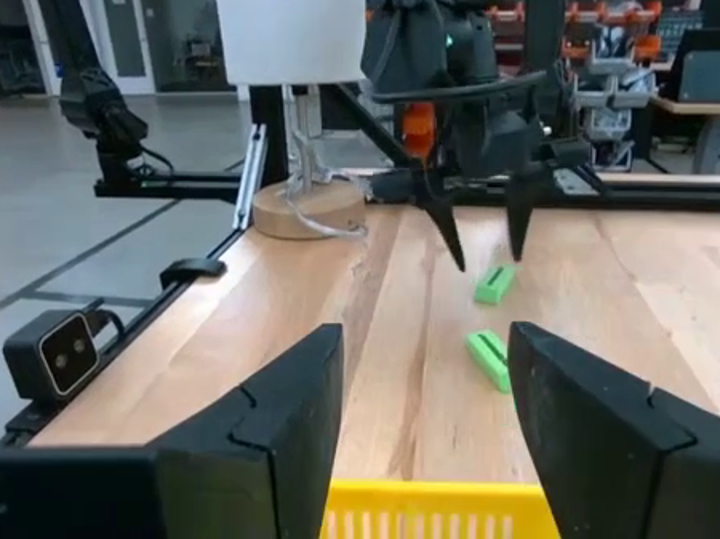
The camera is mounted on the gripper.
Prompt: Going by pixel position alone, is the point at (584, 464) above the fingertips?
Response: no

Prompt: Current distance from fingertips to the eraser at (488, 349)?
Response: ~10.9 inches

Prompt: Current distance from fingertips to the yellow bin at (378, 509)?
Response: ~4.9 inches

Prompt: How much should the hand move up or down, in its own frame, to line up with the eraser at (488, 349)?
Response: down: 5.4 inches

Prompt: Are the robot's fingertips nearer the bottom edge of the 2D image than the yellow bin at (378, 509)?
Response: no

